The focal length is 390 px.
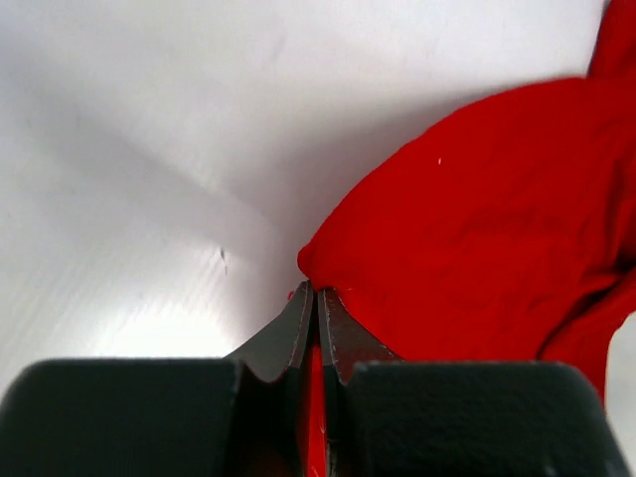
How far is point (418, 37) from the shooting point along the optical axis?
0.829ft

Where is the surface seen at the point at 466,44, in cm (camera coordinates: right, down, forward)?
(10.5, -14.1, 26.8)

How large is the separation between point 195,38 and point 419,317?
0.231 meters

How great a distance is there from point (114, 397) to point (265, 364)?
0.043 meters

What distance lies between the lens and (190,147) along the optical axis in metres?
0.214

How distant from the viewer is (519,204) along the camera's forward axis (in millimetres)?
309

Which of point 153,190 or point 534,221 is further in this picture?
point 534,221

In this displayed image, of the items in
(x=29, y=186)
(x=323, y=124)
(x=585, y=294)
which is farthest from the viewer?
(x=585, y=294)

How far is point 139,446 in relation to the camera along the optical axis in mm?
30

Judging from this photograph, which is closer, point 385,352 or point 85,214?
point 385,352

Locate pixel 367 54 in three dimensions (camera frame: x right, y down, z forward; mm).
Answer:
(32, -121, 242)

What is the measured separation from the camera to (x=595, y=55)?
0.329 metres

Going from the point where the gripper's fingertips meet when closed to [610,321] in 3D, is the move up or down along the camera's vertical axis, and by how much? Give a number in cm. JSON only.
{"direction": "down", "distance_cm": 5.2}

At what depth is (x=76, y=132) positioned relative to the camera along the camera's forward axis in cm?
19.3

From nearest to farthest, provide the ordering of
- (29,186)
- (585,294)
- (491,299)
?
(29,186), (491,299), (585,294)

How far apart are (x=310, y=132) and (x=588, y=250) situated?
0.282m

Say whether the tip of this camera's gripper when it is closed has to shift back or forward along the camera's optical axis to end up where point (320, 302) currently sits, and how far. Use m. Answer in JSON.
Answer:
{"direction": "back", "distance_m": 0.031}

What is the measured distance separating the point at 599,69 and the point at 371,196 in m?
0.254

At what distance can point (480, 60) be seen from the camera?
10.82 inches

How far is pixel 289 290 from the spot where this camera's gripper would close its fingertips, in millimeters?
107

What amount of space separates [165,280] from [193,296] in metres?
0.019

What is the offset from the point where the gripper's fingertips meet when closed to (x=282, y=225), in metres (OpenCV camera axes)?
(-0.019, -0.031, 0.095)

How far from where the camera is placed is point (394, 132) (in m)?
0.261

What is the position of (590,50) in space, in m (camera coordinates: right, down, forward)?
(0.228, -0.163, 0.316)

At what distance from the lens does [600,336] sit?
14.35 inches

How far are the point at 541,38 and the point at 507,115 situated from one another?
6.3 centimetres

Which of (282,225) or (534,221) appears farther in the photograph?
(534,221)
